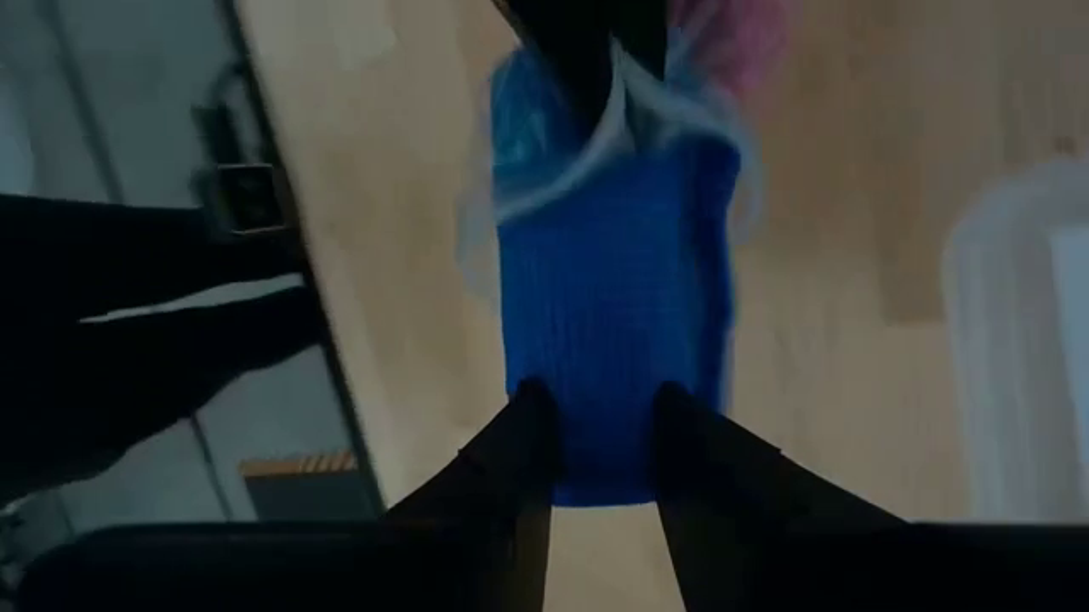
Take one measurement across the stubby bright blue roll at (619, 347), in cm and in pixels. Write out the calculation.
Actual span ~ 5.9 cm
Edge pixels: (619, 157), (619, 504)
Span in the image = 504 - 157 = 347 px
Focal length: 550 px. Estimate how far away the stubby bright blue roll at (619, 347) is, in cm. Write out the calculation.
Distance = focal length * actual span / span in the image = 550 * 5.9 / 347 = 9.4 cm
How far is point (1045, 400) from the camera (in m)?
0.206
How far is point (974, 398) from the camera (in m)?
0.216
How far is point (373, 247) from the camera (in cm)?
35.1
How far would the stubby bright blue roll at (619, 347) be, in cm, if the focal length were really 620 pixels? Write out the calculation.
Distance = focal length * actual span / span in the image = 620 * 5.9 / 347 = 10.5 cm
